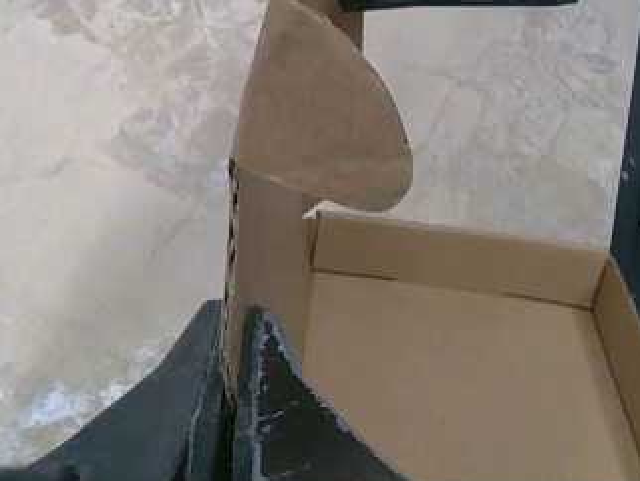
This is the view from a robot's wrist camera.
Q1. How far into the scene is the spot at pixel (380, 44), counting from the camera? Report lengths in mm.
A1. 536 mm

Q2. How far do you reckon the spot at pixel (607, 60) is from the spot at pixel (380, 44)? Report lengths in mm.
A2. 168 mm

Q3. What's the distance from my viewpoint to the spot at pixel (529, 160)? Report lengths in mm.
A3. 494 mm

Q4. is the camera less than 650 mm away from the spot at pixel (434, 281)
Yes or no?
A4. yes

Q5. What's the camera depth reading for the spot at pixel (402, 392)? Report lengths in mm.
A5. 324 mm

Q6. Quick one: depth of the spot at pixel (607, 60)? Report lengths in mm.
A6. 562 mm

